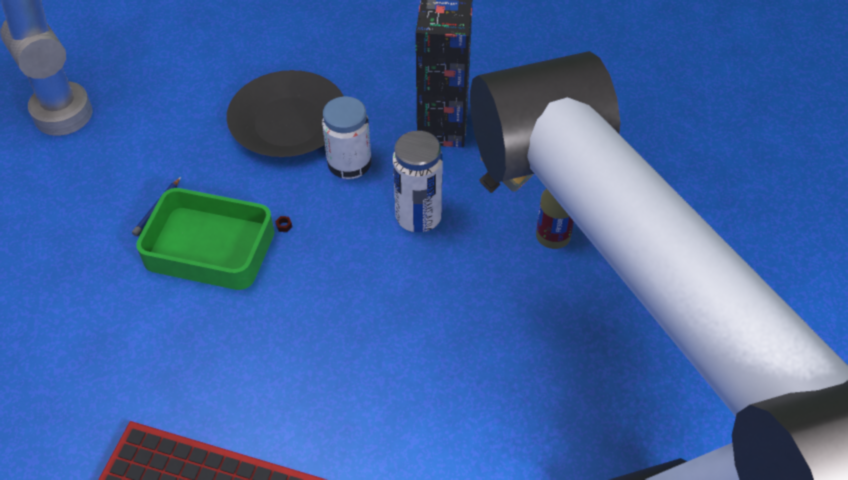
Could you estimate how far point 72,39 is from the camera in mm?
1497

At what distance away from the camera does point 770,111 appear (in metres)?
1.398

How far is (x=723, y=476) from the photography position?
65.2 cm

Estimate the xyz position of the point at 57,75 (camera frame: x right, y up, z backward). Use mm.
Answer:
(-500, 224, -1318)

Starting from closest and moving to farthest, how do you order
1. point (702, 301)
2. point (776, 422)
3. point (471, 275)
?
point (776, 422), point (702, 301), point (471, 275)

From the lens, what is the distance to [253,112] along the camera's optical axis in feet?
4.566

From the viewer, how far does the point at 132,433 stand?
1078 mm

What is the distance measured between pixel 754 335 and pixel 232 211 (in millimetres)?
825

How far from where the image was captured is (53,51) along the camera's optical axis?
1.273m

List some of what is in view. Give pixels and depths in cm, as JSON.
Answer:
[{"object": "jar", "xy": [418, 181], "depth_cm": 117.9}]

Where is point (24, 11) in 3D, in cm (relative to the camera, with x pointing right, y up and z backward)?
(-50.5, 28.9, -122.2)

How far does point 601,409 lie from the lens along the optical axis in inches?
43.81

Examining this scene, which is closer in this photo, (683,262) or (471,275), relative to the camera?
(683,262)

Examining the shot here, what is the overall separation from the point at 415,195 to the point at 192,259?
300 mm

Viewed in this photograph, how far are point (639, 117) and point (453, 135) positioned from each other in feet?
0.907

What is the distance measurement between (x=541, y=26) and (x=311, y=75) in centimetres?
37.3

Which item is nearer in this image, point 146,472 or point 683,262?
point 683,262

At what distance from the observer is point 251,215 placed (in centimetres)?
126.5
